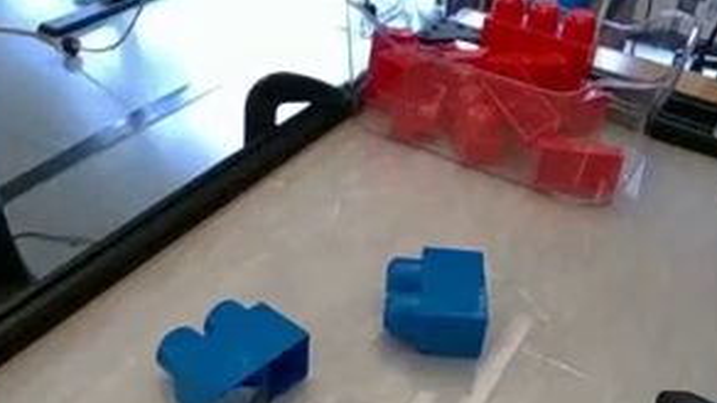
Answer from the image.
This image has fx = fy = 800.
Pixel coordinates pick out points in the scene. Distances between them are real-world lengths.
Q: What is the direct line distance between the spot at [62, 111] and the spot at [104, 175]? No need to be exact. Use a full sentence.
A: A straight line from the spot at [62, 111] to the spot at [104, 175] would be 0.4 meters long.
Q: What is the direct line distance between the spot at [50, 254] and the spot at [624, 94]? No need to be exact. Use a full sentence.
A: A straight line from the spot at [50, 254] to the spot at [624, 94] would be 1.6 meters long.
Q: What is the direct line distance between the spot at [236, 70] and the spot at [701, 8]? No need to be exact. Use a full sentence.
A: A straight line from the spot at [236, 70] to the spot at [701, 8] would be 2.0 meters long.
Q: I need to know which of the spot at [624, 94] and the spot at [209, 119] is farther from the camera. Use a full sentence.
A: Between the spot at [624, 94] and the spot at [209, 119], the one lying at greater depth is the spot at [209, 119].
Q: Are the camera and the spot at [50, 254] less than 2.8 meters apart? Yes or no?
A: yes
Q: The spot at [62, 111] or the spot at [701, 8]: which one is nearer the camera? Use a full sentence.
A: Depth-wise, of the spot at [62, 111] and the spot at [701, 8], the nearer is the spot at [701, 8].
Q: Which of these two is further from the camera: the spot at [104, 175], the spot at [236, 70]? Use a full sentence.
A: Of the two, the spot at [104, 175] and the spot at [236, 70], the farther is the spot at [236, 70].
